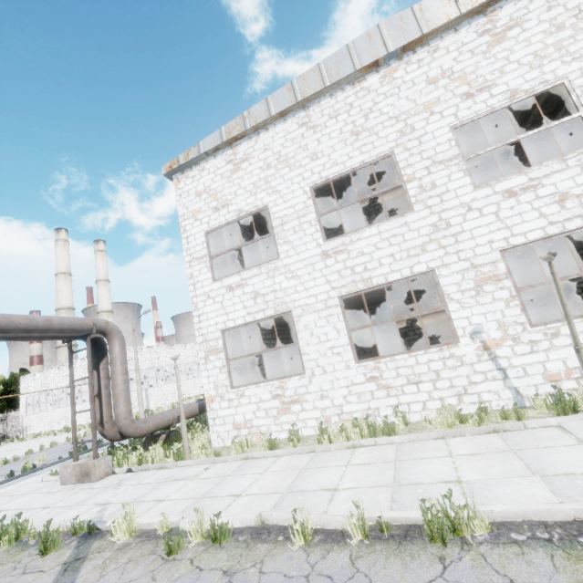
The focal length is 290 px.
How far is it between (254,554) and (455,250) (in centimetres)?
813

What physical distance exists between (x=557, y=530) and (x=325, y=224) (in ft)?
59.1

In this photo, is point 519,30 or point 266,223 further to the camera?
point 266,223

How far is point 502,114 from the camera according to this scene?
1400 centimetres

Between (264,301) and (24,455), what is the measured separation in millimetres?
22399

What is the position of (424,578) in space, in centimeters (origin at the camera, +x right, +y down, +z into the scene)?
(131, 284, 288)

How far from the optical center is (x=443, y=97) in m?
8.85

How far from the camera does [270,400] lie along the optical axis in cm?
963

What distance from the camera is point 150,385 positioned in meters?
47.8

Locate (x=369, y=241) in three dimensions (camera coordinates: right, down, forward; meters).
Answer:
(2.41, -1.57, 9.11)

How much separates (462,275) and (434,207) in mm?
2122

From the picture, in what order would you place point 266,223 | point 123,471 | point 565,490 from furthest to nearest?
1. point 266,223
2. point 123,471
3. point 565,490

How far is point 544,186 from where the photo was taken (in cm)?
762

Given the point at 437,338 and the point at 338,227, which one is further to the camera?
the point at 338,227

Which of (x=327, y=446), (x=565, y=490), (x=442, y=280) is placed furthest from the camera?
(x=442, y=280)

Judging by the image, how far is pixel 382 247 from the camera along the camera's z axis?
893cm

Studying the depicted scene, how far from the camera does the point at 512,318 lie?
7.50m

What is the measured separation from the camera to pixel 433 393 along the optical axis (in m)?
7.93

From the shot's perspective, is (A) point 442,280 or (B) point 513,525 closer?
(B) point 513,525

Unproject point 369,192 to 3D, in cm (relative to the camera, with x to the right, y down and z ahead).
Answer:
(500, -643, 1890)

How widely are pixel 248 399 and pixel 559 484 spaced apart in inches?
312

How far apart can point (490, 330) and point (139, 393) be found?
30.0 meters

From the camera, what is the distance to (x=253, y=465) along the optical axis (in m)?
7.36
